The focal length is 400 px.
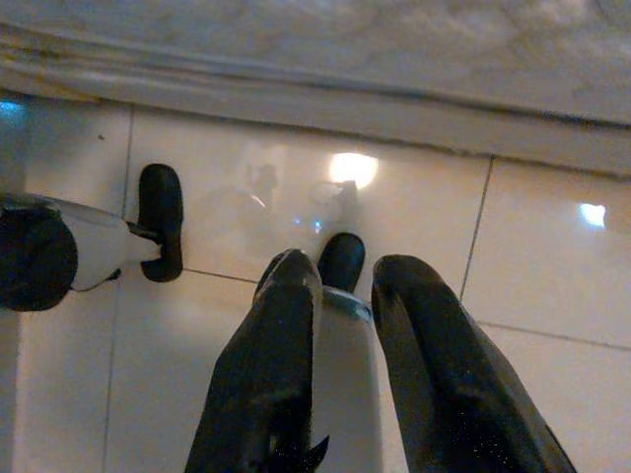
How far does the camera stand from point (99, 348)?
2.313 feet

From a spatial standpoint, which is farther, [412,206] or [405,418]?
[412,206]

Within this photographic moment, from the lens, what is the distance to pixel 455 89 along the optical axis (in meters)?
0.249

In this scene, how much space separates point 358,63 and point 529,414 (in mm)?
211

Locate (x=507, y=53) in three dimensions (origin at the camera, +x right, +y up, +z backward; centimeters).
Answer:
(9.1, 8.3, -18.3)

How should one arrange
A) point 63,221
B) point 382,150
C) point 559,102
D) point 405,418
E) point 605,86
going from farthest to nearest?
point 382,150 → point 63,221 → point 559,102 → point 605,86 → point 405,418

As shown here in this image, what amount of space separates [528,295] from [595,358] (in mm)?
154

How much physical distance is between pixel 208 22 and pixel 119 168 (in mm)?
516

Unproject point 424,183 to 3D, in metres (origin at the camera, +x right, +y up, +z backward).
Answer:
(0.169, 0.072, -0.602)

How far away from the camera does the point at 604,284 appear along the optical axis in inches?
23.75

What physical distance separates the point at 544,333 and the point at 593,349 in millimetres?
79

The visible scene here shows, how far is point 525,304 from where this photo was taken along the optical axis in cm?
62.2

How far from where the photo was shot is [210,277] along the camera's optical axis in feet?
2.201

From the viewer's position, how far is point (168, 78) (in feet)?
1.195

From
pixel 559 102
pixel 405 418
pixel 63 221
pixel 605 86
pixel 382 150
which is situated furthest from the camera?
pixel 382 150

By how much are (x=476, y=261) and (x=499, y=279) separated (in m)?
0.046

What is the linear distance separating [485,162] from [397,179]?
0.434ft

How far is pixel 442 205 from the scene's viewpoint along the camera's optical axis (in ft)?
1.989

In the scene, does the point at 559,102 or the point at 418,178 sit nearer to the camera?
the point at 559,102

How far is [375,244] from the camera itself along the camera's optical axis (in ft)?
2.060

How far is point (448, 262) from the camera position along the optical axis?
624mm

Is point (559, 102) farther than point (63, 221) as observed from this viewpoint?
No

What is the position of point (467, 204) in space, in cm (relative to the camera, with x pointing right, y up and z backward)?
(23.6, 4.1, -60.2)
